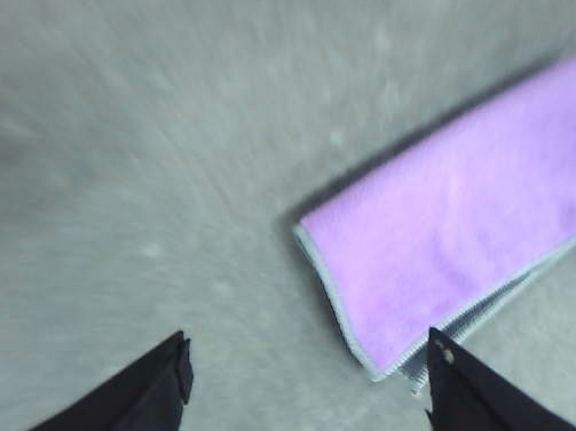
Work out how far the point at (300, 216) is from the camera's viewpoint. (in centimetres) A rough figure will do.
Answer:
The depth is 32 centimetres.
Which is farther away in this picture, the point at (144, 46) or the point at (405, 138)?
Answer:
That would be the point at (405, 138).
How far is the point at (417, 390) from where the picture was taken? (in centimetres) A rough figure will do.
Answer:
About 32 centimetres from the camera.
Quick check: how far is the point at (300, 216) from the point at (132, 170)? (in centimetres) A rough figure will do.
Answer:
Looks like 10 centimetres.
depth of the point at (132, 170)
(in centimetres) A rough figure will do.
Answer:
About 29 centimetres.
